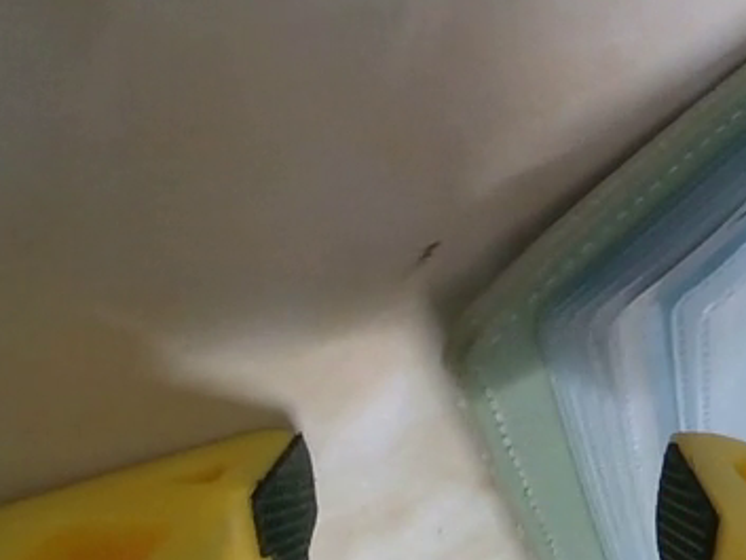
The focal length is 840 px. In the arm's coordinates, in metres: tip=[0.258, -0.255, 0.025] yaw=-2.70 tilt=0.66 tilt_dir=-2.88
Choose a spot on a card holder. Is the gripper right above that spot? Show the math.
Card holder: pixel (567, 385)
Where the gripper would land: (426, 405)
Offset right in the image ≈ 0.015 m
Offset up in the image ≈ 0.003 m
Image right, in the arm's axes = (cos(yaw), sin(yaw)) = (cos(-2.70), sin(-2.70)) = (-0.904, -0.427)
Image up, in the arm's axes = (-sin(yaw), cos(yaw)) = (0.427, -0.904)
Move = offset right × image right + offset up × image up = 0.015 × (-0.904, -0.427) + 0.003 × (0.427, -0.904) = (-0.012, -0.009) m
Goal = tip + move = (0.258, -0.255) + (-0.012, -0.009) = (0.246, -0.264) m
Length of the move = √((-0.012)² + (-0.009)²) = 0.015 m
Lined up (within 0.02 m)? 0.015 < 0.02, so yes
